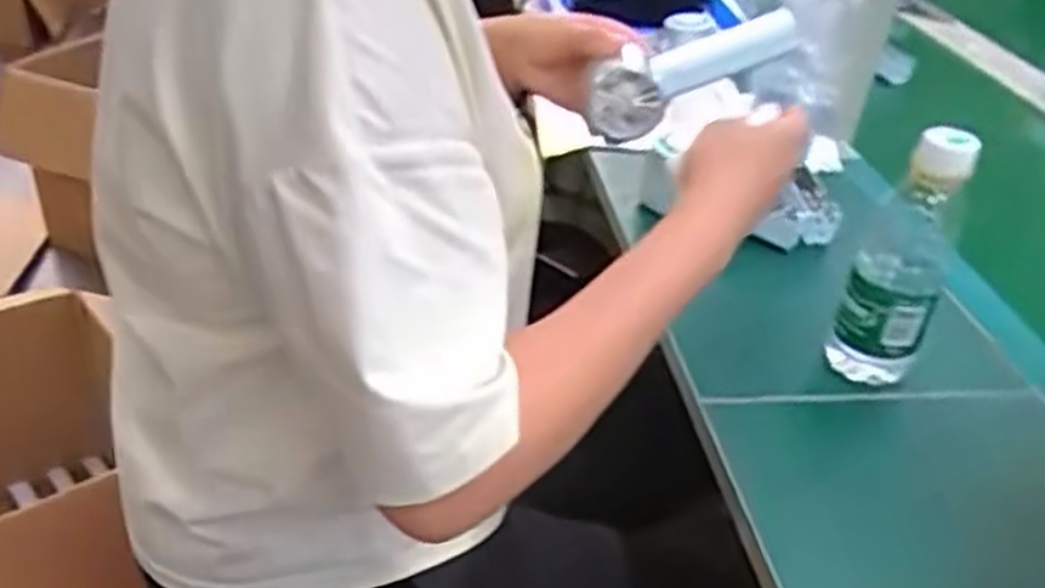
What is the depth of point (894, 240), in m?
0.615
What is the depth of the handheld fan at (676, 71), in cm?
68.8
